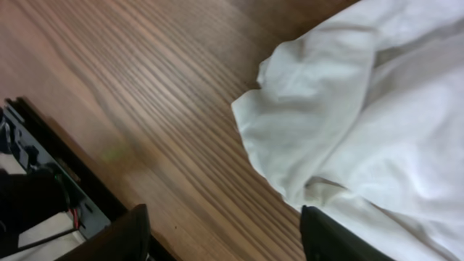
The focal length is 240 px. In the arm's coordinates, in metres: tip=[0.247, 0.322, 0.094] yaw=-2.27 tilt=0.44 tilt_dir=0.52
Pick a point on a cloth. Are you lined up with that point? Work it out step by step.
Cloth: at (350, 120)
Where the gripper would land: (272, 155)
Offset right in the image ≈ 0.044 m
Offset up in the image ≈ 0.027 m
Image right, in the arm's axes = (cos(yaw), sin(yaw)) = (cos(-2.27), sin(-2.27)) = (-0.644, -0.765)
Image up, in the arm's axes = (-sin(yaw), cos(yaw)) = (0.765, -0.644)
Move = offset right * image right + offset up * image up = 0.044 * (-0.644, -0.765) + 0.027 * (0.765, -0.644) = (-0.008, -0.051) m
Target = tip + move = (0.247, 0.322) + (-0.008, -0.051) = (0.239, 0.271) m
Length of the move = sqrt((-0.008)^2 + (-0.051)^2) = 0.052 m
Lined up (within 0.02 m)? 0.052 >= 0.02, so no
